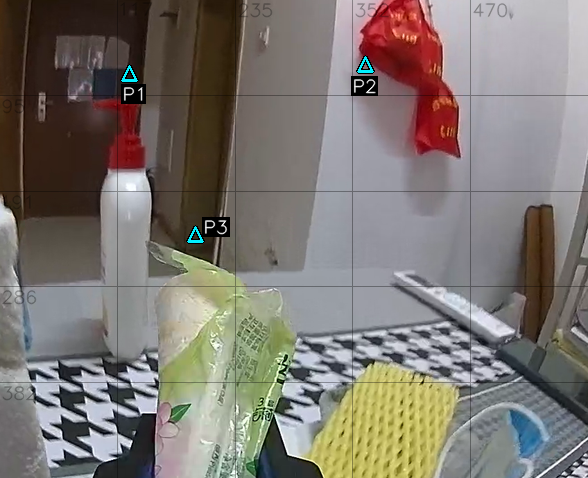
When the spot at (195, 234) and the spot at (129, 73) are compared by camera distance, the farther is the spot at (129, 73).
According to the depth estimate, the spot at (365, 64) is 139 cm from the camera.
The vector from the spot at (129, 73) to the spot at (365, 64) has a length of 271 cm.
